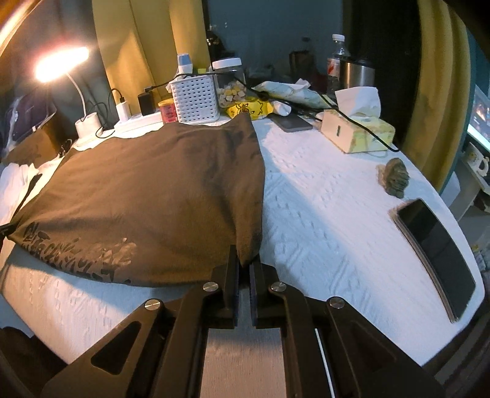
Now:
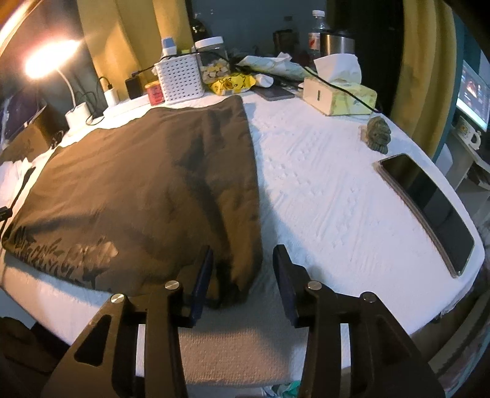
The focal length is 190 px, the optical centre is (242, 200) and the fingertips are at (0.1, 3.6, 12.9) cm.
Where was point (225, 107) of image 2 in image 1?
[238, 128]
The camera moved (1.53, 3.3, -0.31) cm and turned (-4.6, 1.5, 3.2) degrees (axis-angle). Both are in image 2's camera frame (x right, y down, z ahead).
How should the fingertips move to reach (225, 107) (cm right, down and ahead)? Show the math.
Same point in image 1: (238, 128)
Lens distortion: too large to triangulate
Depth ≈ 29.9 cm
Right of the camera ≈ -3.0 cm
Down from the camera ≈ -16.0 cm
From the fingertips = (right, down, depth) − fingertips = (-3.0, -16.0, 29.9) − (0.1, 3.6, 12.9) = (-3.1, -19.6, 17.0) cm
Between the fingers? no
